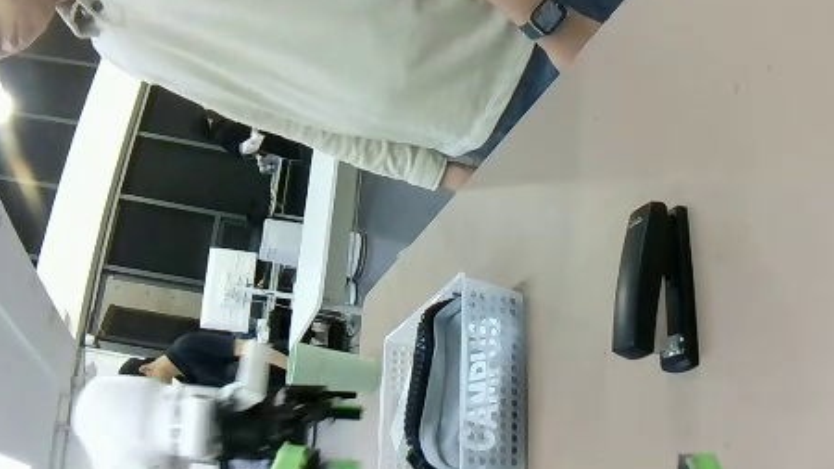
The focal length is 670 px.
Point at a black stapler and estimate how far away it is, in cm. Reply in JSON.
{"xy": [655, 256], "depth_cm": 44.9}
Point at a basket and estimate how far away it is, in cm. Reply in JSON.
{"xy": [495, 327], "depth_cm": 67.7}
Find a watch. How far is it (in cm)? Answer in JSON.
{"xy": [549, 15], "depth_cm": 72.2}
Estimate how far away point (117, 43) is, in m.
0.787
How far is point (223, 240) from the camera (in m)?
6.550
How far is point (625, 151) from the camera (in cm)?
56.9
